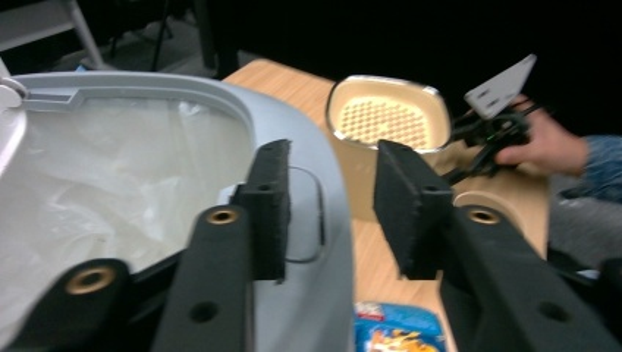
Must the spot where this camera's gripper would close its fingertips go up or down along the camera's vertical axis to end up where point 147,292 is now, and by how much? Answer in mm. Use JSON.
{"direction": "down", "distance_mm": 22}

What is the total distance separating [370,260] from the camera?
38.0 cm

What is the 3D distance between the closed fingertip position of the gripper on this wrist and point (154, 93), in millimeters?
125

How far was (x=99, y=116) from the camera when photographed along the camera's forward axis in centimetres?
17.9

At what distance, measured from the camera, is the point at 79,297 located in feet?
0.175

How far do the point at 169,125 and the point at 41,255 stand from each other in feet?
0.379

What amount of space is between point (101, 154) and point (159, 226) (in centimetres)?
6.6

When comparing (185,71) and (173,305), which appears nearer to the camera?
(173,305)

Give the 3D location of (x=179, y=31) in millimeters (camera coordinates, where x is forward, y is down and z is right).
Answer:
(2294, -1050, -953)

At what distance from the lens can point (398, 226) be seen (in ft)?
0.290

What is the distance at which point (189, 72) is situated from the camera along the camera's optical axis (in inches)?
75.43

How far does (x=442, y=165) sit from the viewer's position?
50.4 cm

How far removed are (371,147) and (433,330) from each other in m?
0.186

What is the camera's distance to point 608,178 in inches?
15.98

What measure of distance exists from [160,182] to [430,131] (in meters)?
0.303

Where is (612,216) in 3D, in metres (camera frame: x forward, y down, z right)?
(1.323, 0.168, 1.260)

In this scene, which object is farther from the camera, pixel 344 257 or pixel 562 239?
pixel 562 239

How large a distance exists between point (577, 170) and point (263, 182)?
0.503m

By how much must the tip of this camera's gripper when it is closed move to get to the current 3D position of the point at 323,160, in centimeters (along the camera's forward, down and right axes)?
(2.3, -0.9, -0.5)

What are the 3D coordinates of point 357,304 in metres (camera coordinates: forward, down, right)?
(0.323, 0.130, 0.047)

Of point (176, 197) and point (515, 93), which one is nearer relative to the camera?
point (176, 197)

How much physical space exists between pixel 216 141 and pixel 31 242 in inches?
5.04

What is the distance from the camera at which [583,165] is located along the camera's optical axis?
0.418 metres

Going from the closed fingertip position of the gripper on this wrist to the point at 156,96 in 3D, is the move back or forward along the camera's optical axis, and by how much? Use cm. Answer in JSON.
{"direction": "forward", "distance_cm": 6.4}

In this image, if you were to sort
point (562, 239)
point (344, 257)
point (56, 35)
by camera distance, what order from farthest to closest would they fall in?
point (56, 35), point (562, 239), point (344, 257)

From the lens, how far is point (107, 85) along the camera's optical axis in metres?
0.169

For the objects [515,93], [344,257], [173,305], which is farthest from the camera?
[515,93]
